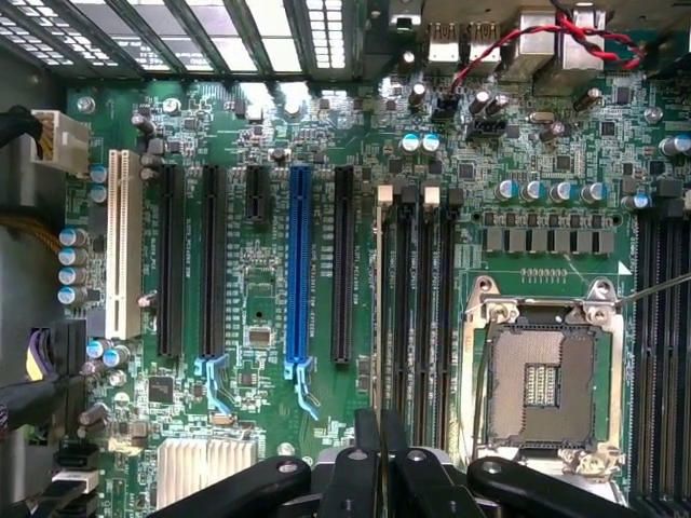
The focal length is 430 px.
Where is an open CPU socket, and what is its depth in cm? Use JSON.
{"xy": [540, 382], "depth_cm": 20.1}
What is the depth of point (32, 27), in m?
0.161
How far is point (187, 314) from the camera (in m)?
0.204
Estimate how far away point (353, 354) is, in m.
0.204
